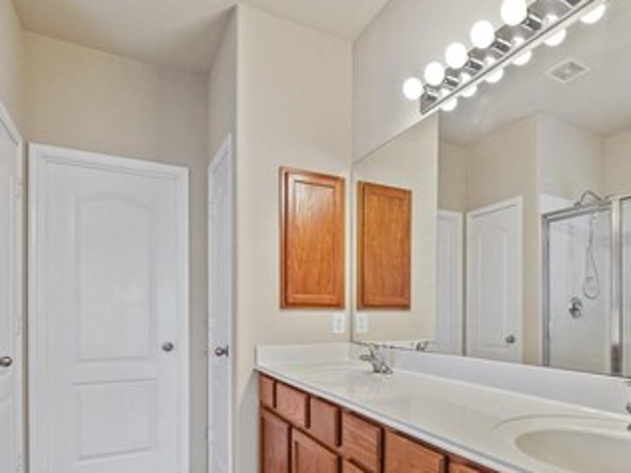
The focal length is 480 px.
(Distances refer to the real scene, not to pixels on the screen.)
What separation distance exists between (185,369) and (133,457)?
60cm

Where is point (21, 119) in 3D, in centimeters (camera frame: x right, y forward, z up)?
(-150, 315, 58)

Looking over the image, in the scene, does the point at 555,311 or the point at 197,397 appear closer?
the point at 555,311

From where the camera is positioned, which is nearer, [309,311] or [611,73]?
[611,73]

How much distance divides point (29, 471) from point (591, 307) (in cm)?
308

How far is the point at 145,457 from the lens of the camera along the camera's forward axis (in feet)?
10.4

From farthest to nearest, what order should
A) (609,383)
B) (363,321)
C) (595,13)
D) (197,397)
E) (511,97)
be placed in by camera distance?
1. (197,397)
2. (363,321)
3. (511,97)
4. (595,13)
5. (609,383)

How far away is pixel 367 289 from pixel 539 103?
1.36 meters

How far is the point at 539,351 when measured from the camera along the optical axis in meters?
1.41

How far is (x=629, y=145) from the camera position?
1.18 meters

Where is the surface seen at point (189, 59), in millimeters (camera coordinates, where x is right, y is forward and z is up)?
(-708, 3438, 1056)

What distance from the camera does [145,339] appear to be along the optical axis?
10.7ft

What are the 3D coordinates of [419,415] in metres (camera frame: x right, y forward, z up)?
(0.28, 1.19, -0.48)

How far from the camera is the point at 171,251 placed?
11.1 feet

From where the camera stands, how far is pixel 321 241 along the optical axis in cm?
271

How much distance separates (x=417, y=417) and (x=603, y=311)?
62 cm

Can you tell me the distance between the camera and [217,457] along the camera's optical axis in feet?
9.77

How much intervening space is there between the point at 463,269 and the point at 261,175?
1256 mm

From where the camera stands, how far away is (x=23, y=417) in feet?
9.68

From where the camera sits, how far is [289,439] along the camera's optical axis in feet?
6.49

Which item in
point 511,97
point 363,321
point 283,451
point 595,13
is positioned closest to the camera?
point 595,13

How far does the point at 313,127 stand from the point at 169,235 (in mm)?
1226

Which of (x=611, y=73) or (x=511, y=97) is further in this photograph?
(x=511, y=97)
